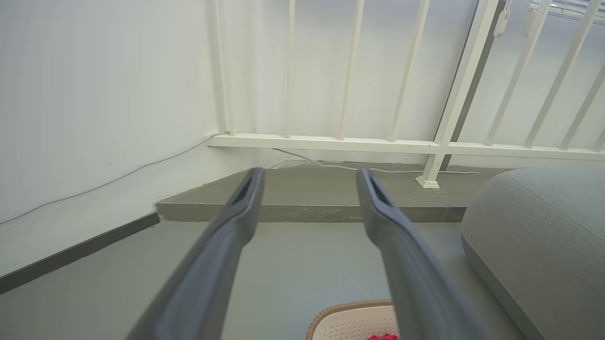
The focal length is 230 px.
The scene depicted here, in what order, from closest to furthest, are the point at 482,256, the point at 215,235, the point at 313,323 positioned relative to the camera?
the point at 215,235, the point at 313,323, the point at 482,256

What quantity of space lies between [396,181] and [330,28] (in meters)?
0.646

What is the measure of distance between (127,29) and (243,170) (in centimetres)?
57.0

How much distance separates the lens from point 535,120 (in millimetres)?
853

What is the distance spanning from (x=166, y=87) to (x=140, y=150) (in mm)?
188

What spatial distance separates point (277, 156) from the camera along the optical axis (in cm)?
100.6

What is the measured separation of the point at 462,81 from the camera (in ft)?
2.406

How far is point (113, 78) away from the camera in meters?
0.523

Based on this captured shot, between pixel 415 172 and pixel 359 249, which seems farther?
pixel 415 172

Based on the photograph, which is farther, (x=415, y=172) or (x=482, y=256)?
(x=415, y=172)

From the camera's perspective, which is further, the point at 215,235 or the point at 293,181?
the point at 293,181

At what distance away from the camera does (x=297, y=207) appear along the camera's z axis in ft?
2.490

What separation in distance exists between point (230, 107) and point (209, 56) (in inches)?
6.33

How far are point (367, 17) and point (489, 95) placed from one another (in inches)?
23.42

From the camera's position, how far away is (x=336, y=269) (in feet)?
2.073

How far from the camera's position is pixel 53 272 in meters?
0.553

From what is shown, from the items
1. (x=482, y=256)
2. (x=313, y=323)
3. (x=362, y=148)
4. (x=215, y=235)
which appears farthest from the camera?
(x=362, y=148)

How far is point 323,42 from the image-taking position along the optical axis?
875 millimetres

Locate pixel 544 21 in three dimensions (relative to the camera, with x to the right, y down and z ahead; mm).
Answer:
(758, -437, 659)

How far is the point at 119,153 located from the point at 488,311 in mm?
1014

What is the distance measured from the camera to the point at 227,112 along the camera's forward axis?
758 millimetres

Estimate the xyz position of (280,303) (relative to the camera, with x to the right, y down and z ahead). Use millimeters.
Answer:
(-51, 339, 543)

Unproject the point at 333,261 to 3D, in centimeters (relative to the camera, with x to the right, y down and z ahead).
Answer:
(9.3, 28.7, 65.6)
